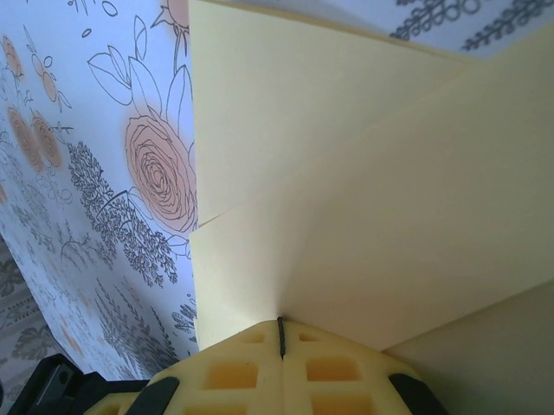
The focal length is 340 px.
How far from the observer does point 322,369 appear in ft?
0.232

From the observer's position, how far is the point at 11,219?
1.156 ft

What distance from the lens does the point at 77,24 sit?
0.344 ft

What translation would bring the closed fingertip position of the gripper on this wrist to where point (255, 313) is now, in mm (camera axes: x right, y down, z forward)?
(-8, -4, 7)

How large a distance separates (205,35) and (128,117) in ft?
0.158

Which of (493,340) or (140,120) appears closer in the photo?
(493,340)

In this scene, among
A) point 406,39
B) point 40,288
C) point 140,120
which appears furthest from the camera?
point 40,288

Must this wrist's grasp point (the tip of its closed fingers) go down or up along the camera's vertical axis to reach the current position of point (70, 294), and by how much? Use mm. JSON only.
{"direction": "down", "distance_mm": 42}

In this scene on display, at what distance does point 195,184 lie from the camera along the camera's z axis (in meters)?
0.096

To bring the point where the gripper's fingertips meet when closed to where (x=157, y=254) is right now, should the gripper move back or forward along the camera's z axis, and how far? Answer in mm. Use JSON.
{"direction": "forward", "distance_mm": 39}

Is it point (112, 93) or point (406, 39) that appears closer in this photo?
point (406, 39)

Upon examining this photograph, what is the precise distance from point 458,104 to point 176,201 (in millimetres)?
84

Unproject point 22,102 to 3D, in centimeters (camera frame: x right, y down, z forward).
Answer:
(-13.4, -5.5, 17.4)

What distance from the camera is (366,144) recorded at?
0.057 meters

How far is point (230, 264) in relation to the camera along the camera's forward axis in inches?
3.91

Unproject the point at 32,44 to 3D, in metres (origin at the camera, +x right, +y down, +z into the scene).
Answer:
(-0.100, -0.066, 0.135)

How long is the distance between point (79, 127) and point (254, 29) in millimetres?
106

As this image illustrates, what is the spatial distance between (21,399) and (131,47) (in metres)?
0.173

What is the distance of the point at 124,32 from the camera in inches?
3.54

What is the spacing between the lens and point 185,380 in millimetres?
61

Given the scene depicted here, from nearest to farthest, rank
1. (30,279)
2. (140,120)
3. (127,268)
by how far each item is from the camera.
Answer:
(140,120) → (127,268) → (30,279)

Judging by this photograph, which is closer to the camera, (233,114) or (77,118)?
(233,114)

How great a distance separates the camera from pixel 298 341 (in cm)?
7.6

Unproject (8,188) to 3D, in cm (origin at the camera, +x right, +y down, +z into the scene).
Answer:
(-24.2, -1.7, 29.7)

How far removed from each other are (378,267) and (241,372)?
36mm

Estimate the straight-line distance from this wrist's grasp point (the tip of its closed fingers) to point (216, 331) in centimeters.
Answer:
3.9

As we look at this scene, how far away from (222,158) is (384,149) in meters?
0.042
